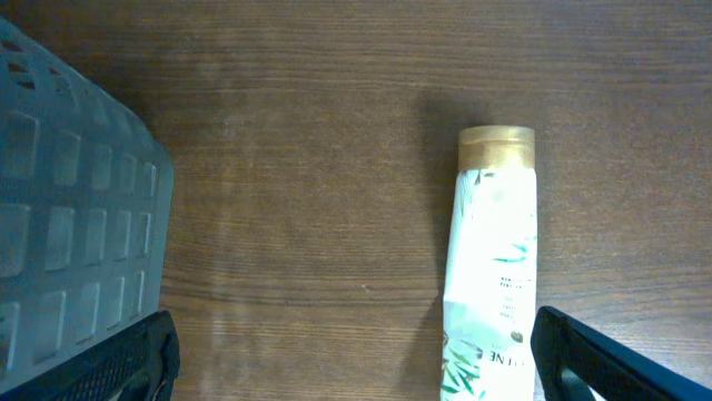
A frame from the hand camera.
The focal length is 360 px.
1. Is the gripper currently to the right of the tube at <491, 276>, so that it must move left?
No.
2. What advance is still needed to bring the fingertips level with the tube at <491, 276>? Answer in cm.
12.2 centimetres.
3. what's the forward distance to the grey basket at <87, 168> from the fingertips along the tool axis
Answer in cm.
8.8 centimetres.
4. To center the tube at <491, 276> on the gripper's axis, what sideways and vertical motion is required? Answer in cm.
8.9 centimetres to the right and 7.7 centimetres down.
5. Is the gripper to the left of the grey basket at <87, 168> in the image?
No.
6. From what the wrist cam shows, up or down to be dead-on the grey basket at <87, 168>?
Up.
